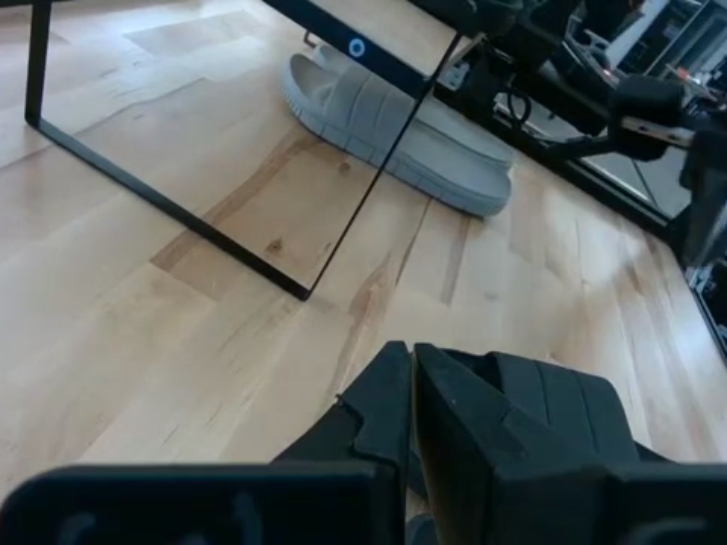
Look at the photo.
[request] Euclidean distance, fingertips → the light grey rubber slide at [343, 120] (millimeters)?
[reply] around 420 millimeters
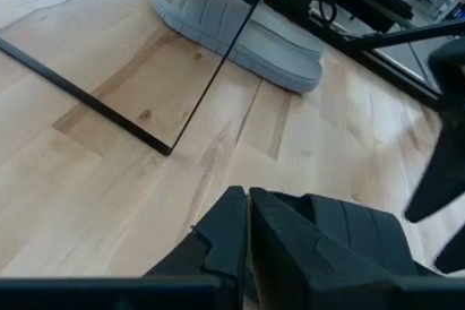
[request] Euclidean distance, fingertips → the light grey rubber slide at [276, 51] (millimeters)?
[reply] around 447 millimeters
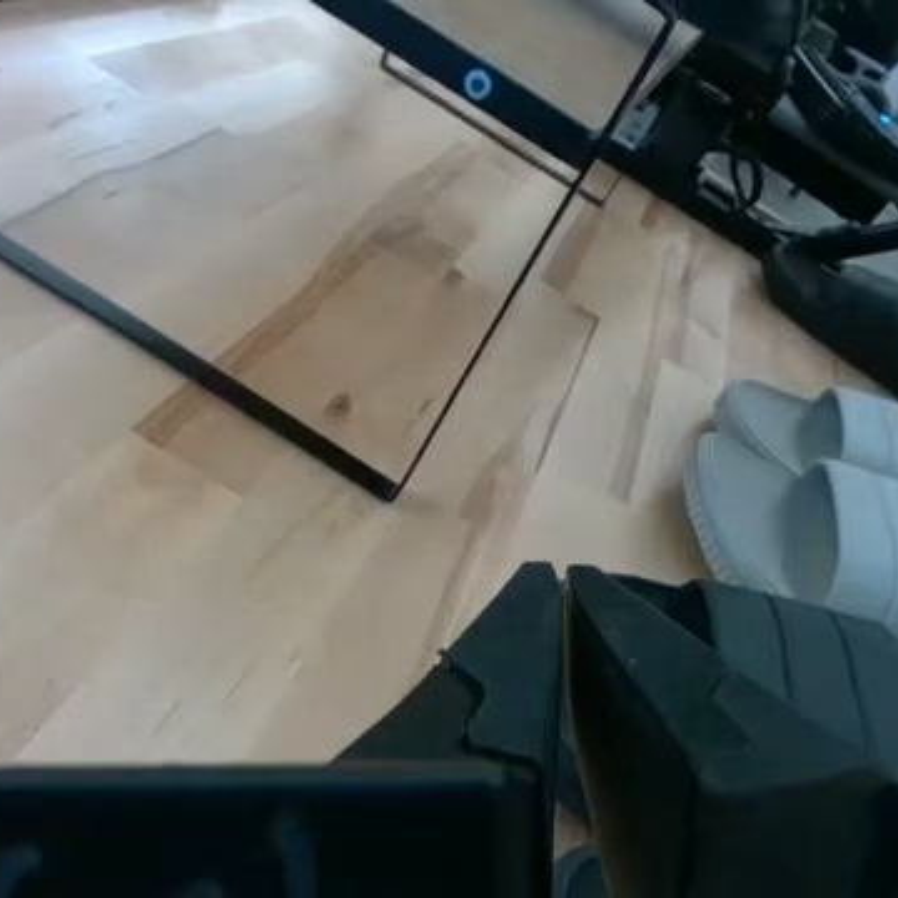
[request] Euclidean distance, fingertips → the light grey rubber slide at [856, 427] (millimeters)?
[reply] around 358 millimeters
